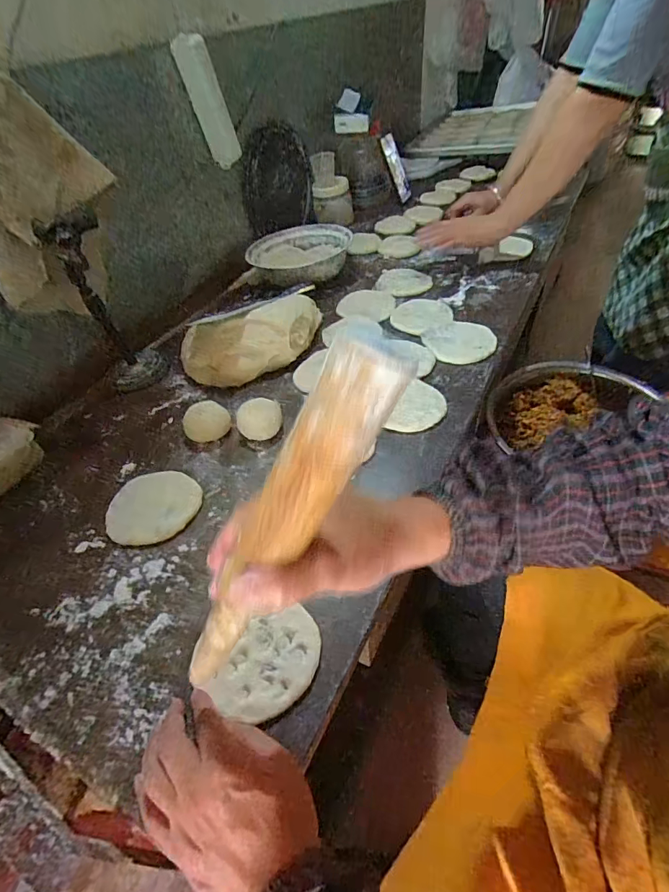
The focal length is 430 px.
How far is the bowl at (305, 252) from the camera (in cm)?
91.8
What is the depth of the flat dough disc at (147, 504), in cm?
52.1
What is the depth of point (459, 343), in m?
0.712
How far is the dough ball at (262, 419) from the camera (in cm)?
59.9
